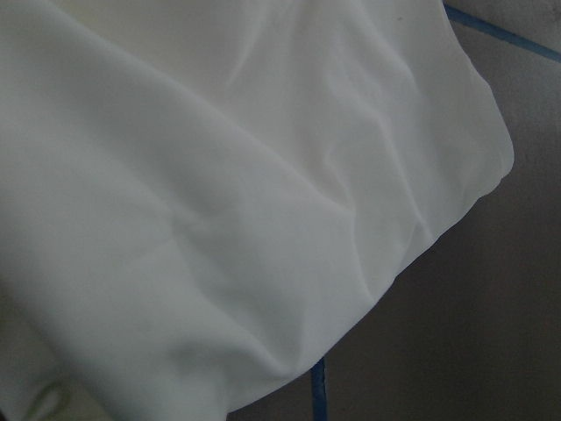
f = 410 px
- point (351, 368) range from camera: 23.9 centimeters
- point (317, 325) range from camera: 21.7 centimeters
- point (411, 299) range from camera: 27.3 centimeters
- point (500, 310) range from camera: 34.5 centimeters
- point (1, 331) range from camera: 14.0 centimeters
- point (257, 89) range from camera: 20.3 centimeters
